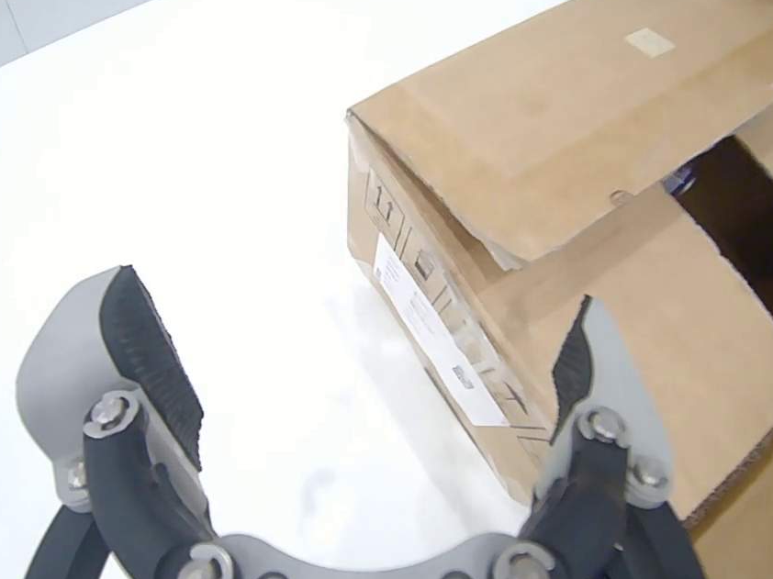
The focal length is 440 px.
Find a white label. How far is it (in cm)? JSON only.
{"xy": [386, 259], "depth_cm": 27.3}
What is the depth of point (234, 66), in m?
0.41
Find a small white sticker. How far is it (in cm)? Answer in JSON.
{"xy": [647, 39], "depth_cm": 23.6}
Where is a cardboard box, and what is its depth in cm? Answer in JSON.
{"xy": [505, 181], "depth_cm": 19.5}
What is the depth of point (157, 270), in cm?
34.4
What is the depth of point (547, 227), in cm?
18.4
